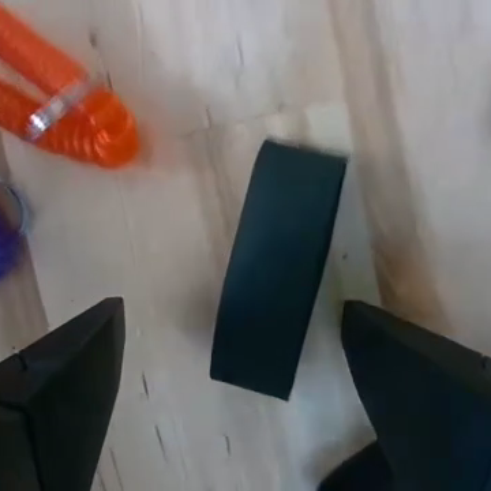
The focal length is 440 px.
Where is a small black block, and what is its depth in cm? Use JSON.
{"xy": [278, 268], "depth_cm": 10.0}
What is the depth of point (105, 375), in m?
0.090
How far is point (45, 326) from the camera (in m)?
0.123
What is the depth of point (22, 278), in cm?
12.2
